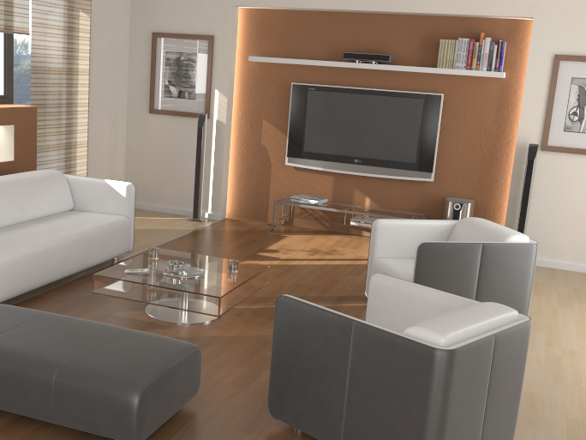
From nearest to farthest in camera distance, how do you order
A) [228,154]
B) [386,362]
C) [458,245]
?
[386,362] → [458,245] → [228,154]

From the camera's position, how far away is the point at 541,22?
7148 millimetres

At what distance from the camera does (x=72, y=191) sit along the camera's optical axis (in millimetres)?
6513

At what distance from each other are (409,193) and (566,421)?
4243mm

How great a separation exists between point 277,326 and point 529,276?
7.71 ft

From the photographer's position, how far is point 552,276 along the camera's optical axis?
710 centimetres

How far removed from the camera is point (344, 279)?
641 cm

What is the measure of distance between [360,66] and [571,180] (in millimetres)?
2319

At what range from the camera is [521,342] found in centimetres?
341

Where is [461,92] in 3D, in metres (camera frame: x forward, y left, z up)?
(7.70, -1.68, 1.27)

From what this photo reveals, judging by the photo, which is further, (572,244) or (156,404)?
(572,244)

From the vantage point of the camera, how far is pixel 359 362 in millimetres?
3223

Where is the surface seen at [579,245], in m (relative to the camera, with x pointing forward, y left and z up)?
(7.35, -2.71, -0.25)

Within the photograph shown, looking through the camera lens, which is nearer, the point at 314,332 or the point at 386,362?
the point at 386,362

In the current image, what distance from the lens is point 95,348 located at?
137 inches

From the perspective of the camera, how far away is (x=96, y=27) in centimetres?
779

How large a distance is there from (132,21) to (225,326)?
468cm

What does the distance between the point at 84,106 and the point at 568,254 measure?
5.01 metres

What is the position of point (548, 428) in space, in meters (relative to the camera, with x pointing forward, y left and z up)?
(3.89, -1.29, -1.05)

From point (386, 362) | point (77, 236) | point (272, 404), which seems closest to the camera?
point (386, 362)

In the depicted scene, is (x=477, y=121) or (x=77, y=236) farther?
(x=477, y=121)

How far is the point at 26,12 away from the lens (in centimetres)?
667

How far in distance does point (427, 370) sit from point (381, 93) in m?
5.22
